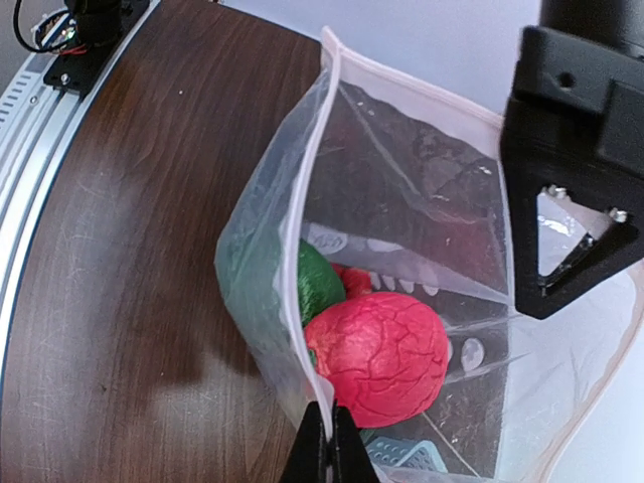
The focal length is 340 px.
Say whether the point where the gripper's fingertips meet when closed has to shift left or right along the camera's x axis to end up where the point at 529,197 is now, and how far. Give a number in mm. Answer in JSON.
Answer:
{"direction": "right", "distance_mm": 58}

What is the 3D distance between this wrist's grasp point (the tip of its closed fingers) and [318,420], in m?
0.01

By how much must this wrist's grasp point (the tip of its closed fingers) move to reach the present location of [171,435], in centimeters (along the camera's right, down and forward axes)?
(-15.5, 13.8, 18.2)

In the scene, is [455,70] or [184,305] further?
[455,70]

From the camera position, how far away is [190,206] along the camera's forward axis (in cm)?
34.6

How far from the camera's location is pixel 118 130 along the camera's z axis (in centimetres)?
32.5

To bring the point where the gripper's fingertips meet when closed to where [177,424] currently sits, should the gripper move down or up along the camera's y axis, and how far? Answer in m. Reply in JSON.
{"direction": "down", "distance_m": 0.128}

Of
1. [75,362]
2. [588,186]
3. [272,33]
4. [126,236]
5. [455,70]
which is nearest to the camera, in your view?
[588,186]

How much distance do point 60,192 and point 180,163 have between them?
0.14 meters

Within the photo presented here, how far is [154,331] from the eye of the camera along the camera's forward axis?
0.30m

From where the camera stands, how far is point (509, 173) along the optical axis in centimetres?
8.6

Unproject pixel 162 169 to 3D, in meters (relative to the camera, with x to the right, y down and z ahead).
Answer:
(-0.181, -0.077, 0.341)

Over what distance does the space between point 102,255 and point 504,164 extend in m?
0.34

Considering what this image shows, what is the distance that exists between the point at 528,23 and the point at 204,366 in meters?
0.70

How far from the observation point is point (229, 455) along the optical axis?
0.29 meters

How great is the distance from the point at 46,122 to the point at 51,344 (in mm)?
245

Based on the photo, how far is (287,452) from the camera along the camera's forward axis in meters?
0.32

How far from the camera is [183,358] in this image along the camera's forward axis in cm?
30.3

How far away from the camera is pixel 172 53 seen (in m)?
0.38

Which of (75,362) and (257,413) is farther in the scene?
(257,413)

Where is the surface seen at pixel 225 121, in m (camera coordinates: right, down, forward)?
(-0.125, -0.145, 0.391)

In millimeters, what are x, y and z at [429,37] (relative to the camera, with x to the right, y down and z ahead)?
(179, -354, 510)

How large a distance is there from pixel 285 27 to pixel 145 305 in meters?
0.46

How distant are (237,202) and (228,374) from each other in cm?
18.5

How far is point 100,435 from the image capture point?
9.48 inches

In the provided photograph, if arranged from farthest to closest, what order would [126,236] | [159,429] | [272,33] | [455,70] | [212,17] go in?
[455,70], [272,33], [212,17], [126,236], [159,429]
